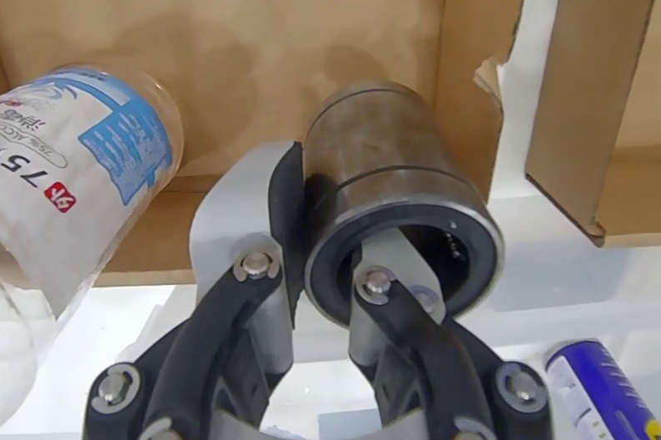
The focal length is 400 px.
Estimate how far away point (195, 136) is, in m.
0.20
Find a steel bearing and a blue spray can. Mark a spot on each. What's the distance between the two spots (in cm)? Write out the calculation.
Steel bearing: at (385, 155), depth ≈ 11.8 cm
Blue spray can: at (612, 430), depth ≈ 22.1 cm
Gap across the image ≈ 21.1 cm
Depth gap = 22.1 - 11.8 = 10.3 cm
Total distance = sqrt(gap across the image^2 + depth gap^2) = sqrt(21.1^2 + 10.3^2) = 23.5 cm
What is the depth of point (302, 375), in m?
0.28
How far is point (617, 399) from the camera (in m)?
0.23
